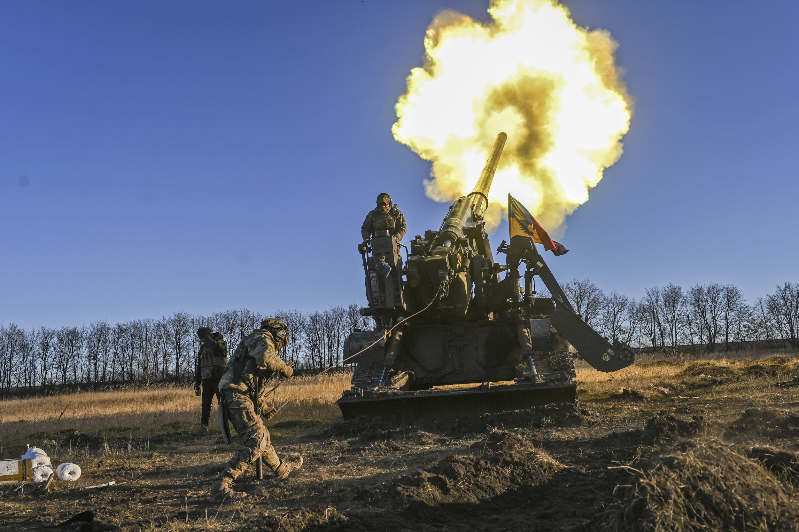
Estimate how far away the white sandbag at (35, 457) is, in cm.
654.3
